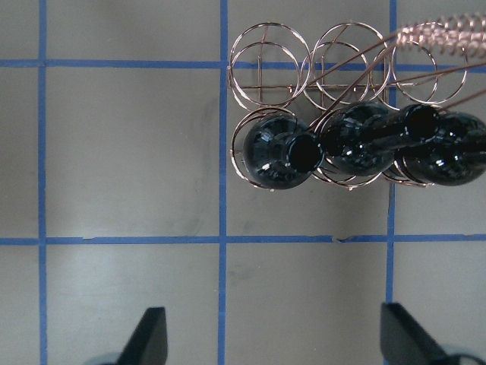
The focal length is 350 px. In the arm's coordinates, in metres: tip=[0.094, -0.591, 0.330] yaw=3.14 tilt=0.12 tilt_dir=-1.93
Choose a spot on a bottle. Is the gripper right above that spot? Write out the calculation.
Bottle: pixel (363, 136)
Going straight down, the gripper lands at: (244, 228)
Gap right in the image ≈ 0.098 m
Gap up in the image ≈ 0.100 m
Image right, in the arm's axes = (cos(yaw), sin(yaw)) = (cos(3.14), sin(3.14)) = (-1.000, 0.002)
Image up, in the arm's axes = (-sin(yaw), cos(yaw)) = (-0.002, -1.000)
Move = gap right × image right + gap up × image up = 0.098 × (-1.000, 0.002) + 0.100 × (-0.002, -1.000) = (-0.098, -0.100) m
Goal = tip + move = (0.094, -0.591) + (-0.098, -0.100) = (-0.004, -0.691) m
Length of the move = √((-0.098)² + (-0.100)²) = 0.140 m
Lined up (within 0.02 m)? 0.140 ≥ 0.02, so no
